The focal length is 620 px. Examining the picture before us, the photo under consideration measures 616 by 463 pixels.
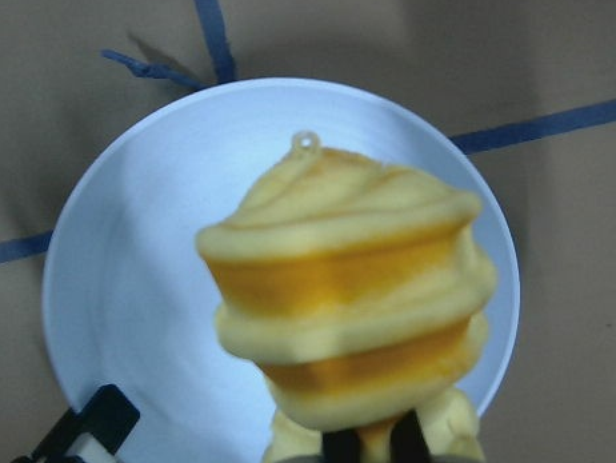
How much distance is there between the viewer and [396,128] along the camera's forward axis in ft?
0.85

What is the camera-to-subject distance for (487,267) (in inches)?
5.26

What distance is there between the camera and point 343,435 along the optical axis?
13.6 cm

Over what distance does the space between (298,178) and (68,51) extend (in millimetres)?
190

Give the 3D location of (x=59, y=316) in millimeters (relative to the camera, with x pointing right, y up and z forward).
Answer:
(-104, -36, 264)

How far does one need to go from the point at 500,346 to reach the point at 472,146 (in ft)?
0.30

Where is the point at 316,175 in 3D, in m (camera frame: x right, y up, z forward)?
(0.002, 0.011, 0.126)

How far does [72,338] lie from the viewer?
0.27 metres

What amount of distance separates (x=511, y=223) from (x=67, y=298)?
0.20 m

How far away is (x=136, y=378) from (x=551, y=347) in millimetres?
206

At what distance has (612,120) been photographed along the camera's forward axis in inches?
10.76

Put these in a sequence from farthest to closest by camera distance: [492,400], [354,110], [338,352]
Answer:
[492,400], [354,110], [338,352]

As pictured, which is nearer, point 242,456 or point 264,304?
point 264,304

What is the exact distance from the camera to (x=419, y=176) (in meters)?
0.13

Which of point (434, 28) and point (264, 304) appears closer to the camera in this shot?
point (264, 304)

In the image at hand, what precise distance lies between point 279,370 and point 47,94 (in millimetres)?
208

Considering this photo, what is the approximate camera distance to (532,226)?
293 mm

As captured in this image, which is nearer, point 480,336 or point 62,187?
point 480,336

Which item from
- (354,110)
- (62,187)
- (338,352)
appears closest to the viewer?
(338,352)

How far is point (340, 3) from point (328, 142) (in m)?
0.06

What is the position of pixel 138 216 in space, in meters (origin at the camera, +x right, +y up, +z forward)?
(-0.077, 0.007, 0.281)

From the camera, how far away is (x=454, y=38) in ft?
0.86

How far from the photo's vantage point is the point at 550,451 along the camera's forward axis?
34.1cm
